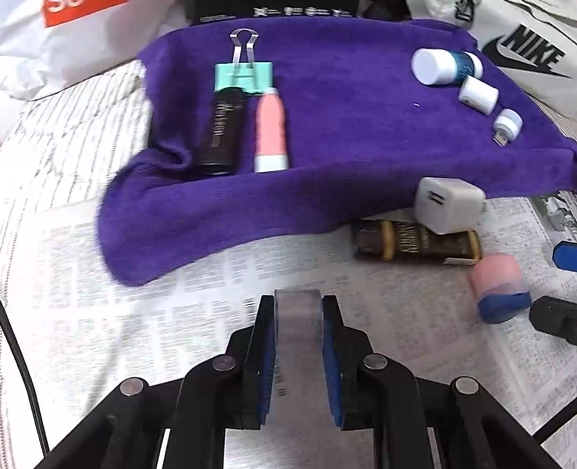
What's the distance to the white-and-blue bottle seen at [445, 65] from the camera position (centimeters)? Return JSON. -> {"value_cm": 21.7}
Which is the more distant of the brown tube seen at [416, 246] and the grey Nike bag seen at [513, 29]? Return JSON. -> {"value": "grey Nike bag"}
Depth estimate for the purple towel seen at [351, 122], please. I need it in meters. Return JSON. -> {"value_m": 0.201}
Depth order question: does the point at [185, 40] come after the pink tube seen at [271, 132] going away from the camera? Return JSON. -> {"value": true}
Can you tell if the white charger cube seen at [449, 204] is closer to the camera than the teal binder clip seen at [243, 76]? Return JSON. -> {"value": true}
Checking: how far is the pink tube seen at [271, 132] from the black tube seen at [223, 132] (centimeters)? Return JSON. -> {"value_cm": 3.0}
